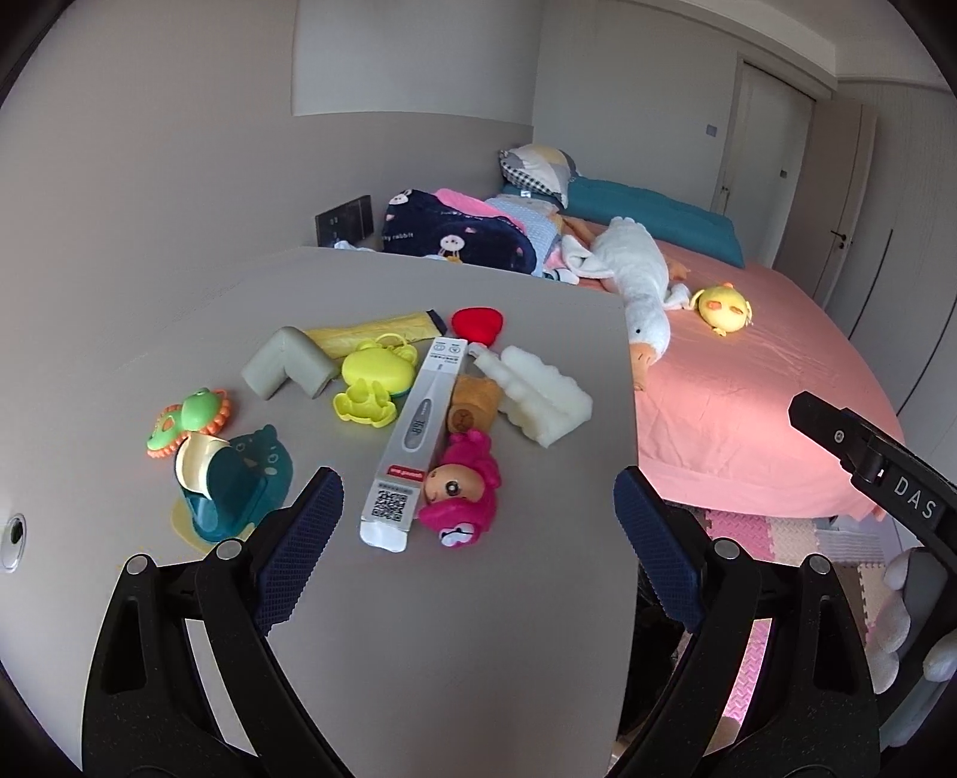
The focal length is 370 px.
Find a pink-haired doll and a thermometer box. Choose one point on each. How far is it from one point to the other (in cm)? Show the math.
Pink-haired doll: pixel (460, 487), depth ~ 17.7 cm
Thermometer box: pixel (393, 501), depth ~ 17.8 cm
Offset in the image plane ~ 3.5 cm
Depth offset = 17.8 - 17.7 = 0.1 cm
Distance = sqrt(offset in the image plane**2 + depth offset**2) = sqrt(3.5**2 + 0.1**2) = 3.5 cm
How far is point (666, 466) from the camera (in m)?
0.935
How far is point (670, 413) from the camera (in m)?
0.839
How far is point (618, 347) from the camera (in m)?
0.352
